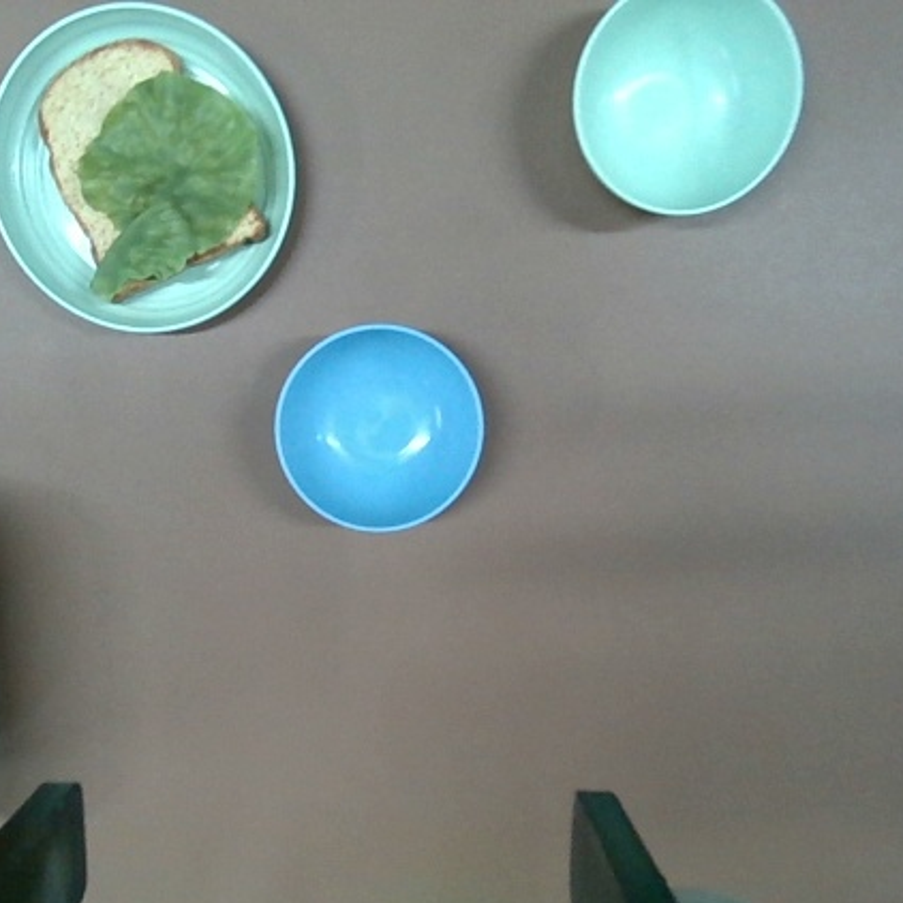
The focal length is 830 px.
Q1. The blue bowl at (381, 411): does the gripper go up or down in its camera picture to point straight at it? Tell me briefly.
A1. Up, in the image.

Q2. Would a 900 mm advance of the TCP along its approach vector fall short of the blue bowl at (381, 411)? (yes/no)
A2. No

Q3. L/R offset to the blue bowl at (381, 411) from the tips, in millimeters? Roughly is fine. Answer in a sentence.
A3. That's 10 mm to the right.

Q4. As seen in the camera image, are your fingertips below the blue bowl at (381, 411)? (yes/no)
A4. Yes.

